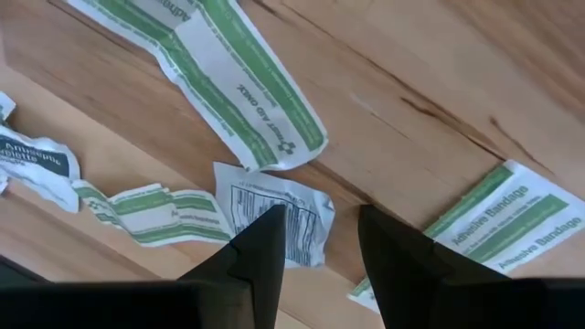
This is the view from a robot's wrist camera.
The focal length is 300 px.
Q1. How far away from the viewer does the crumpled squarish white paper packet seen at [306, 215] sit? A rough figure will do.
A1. 4 inches

